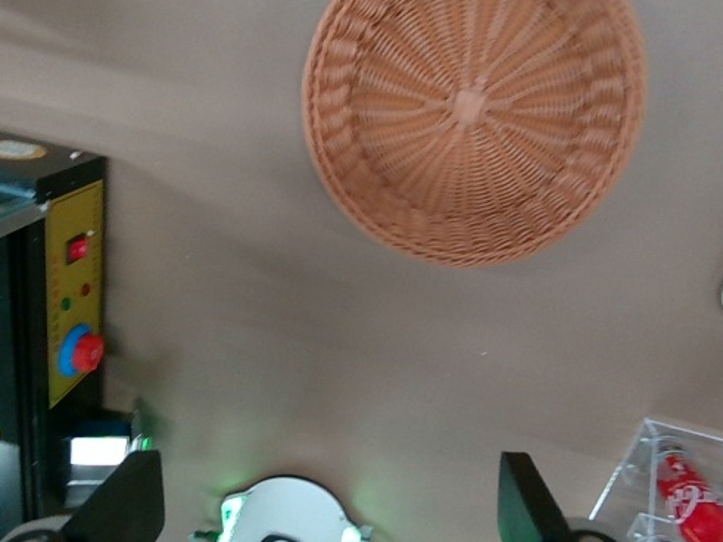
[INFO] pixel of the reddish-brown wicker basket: (474, 86)
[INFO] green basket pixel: No green basket visible.
